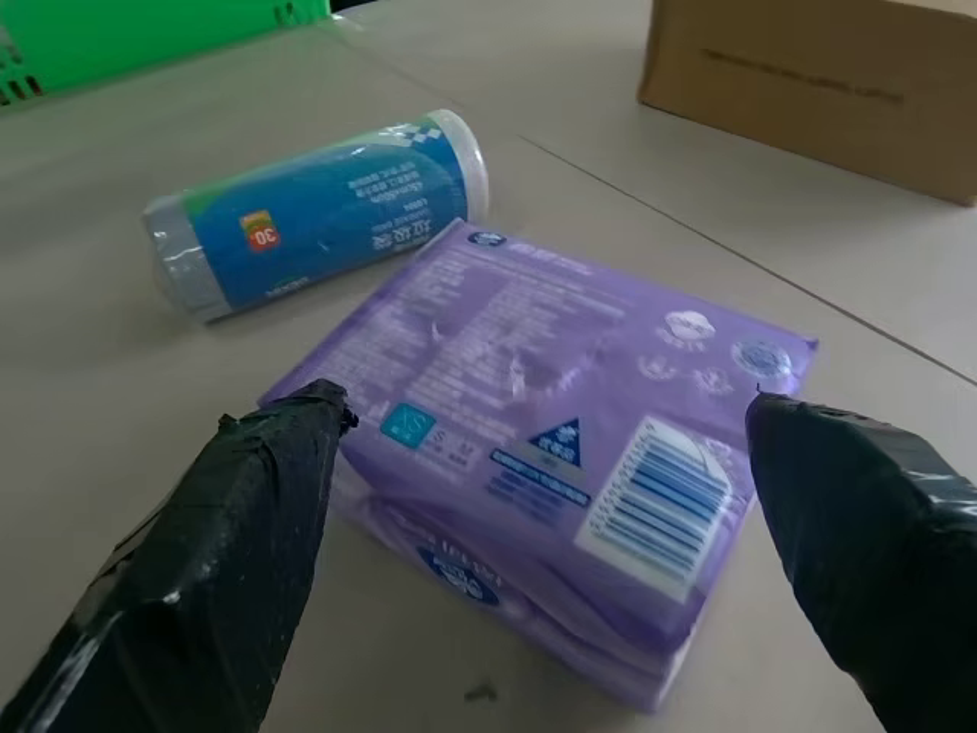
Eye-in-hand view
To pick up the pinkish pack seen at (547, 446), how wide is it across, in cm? 10.5 cm
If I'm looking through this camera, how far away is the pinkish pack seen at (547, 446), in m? 0.125 m
